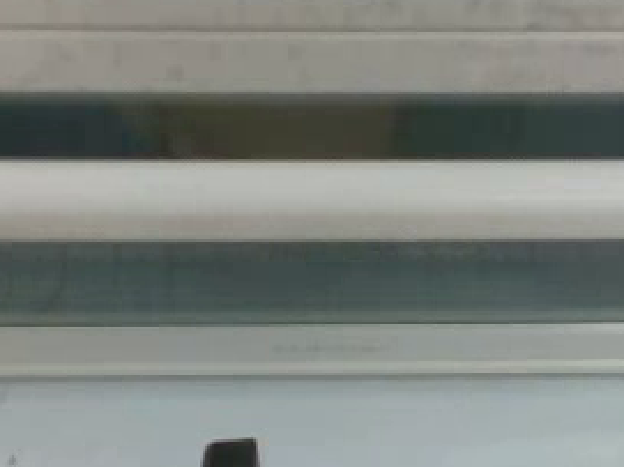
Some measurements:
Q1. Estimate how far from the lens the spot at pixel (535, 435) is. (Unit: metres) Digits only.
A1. 0.650

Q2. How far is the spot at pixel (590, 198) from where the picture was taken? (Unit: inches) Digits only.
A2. 14.4

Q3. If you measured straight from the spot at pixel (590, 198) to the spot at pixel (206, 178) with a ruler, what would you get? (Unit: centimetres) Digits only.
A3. 10.1

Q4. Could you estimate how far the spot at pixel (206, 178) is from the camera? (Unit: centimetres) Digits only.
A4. 36.7

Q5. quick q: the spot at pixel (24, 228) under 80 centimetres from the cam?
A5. yes

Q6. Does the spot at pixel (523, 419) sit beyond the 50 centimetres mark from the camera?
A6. yes

